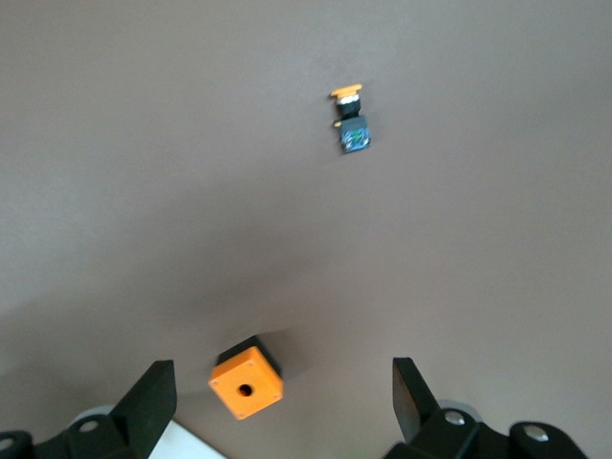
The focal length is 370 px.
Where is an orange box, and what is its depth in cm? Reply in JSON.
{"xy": [245, 378], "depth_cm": 50.9}
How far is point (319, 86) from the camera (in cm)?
46.6
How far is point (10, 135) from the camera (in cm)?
46.7
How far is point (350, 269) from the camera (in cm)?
53.9
